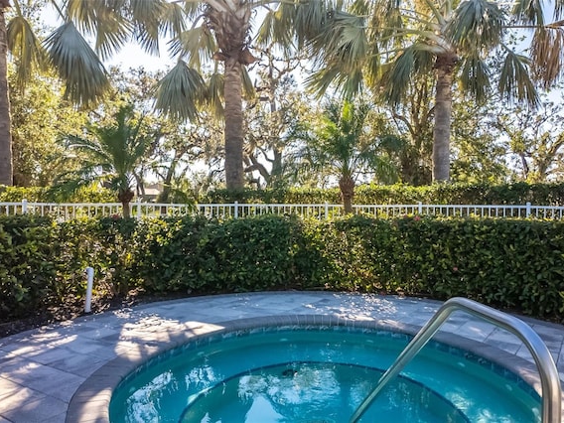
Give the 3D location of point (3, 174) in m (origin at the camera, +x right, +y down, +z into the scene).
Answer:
(-5.35, -0.72, 7.92)

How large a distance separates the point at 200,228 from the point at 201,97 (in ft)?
20.0

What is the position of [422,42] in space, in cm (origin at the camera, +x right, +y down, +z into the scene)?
(364, -439, 1038)

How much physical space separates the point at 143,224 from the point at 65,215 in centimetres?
217

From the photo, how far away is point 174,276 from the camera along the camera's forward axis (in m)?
5.93

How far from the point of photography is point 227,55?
392 inches

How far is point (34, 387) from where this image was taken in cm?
292

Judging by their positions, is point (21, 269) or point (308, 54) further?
point (308, 54)

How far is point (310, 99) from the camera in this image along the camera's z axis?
1910cm

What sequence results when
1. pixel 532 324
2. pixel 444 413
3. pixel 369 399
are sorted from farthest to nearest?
1. pixel 532 324
2. pixel 444 413
3. pixel 369 399

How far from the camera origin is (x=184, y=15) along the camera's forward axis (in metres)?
11.0

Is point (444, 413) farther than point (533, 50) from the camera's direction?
No

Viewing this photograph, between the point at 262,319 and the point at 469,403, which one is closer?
the point at 469,403

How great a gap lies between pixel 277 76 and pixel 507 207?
14.0 meters

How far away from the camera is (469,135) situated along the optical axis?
17209 millimetres

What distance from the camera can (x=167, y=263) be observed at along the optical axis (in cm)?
594

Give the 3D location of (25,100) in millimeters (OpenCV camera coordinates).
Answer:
(-8429, -3637, 13516)

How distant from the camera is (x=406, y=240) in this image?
5870 millimetres

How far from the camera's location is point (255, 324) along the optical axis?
4.48 m

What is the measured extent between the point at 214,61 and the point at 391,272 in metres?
8.07

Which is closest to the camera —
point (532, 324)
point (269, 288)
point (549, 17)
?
point (532, 324)

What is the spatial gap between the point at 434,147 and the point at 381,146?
2.54 metres

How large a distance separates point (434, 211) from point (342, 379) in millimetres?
5226
